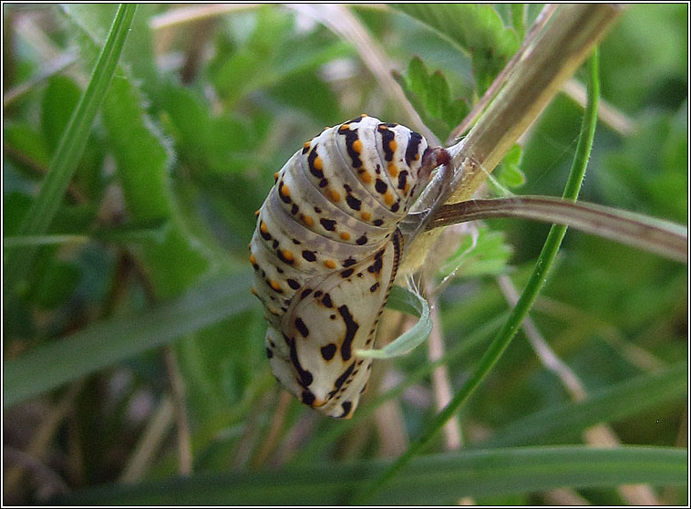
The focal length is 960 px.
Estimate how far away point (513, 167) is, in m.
0.050
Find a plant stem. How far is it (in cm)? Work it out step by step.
Pixel: (70, 149)
Opposite edges: (7, 288), (133, 4)
Apparent size = sqrt((133 - 7)**2 + (288 - 4)**2) = 311 px
True size ~ 1.8 cm
Depth = focal length * true size / apparent size = 960 * 1.8 / 311 = 5.6 cm
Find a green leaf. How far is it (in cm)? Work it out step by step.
Pixel: (146, 183)
Opposite edges: (91, 5), (181, 290)
Apparent size = sqrt((181 - 91)**2 + (290 - 5)**2) = 299 px
True size ~ 2.0 cm
Depth = focal length * true size / apparent size = 960 * 2.0 / 299 = 6.4 cm
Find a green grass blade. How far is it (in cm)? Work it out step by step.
Pixel: (524, 297)
Opposite edges: (360, 502), (597, 60)
Apparent size = sqrt((597 - 360)**2 + (502 - 60)**2) = 502 px
True size ~ 2.5 cm
Depth = focal length * true size / apparent size = 960 * 2.5 / 502 = 4.8 cm
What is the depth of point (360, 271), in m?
0.052
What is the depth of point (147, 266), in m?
0.071
